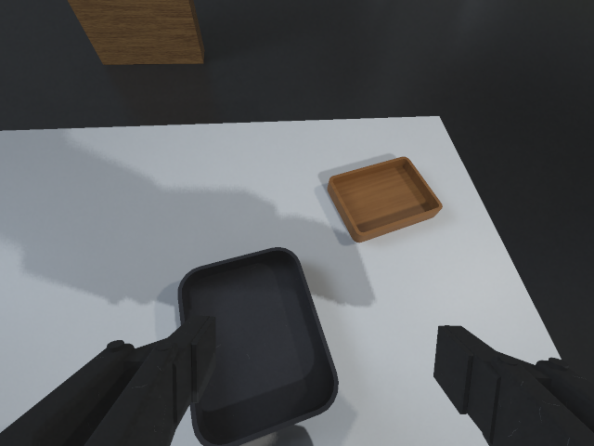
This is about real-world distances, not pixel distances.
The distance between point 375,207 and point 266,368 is 0.122m.
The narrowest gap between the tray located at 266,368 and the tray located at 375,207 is 0.042m.
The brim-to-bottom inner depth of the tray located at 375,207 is 0.008m.
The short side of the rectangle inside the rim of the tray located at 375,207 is 0.045m.
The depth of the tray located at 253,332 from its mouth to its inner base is 0.013m.
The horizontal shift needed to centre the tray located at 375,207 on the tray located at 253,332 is 0.123m.
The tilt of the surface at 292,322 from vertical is 90 deg.
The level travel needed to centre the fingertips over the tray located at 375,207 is 0.113m.
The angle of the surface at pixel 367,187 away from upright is 90 deg.
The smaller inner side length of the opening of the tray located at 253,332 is 0.064m.
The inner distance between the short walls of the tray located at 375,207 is 0.061m.
